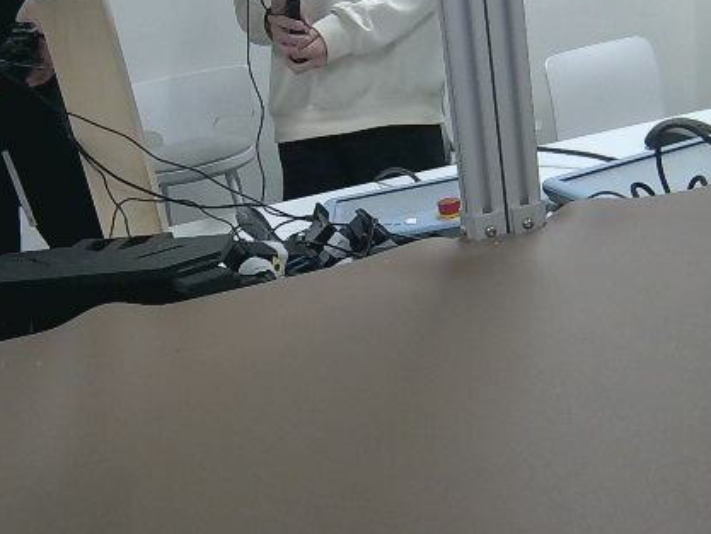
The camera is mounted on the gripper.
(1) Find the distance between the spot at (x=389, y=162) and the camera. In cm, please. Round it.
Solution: The camera is 160 centimeters from the spot at (x=389, y=162).
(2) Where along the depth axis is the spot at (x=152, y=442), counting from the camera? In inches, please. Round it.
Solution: Roughly 18 inches from the viewpoint.
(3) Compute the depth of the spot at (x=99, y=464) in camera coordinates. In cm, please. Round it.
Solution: I'd estimate 44 centimeters.
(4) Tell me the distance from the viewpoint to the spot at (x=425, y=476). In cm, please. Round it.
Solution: Maybe 39 centimeters.
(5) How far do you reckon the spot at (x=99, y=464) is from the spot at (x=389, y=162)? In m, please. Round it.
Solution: Close to 1.22 meters.
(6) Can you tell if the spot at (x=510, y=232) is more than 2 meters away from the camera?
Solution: No.
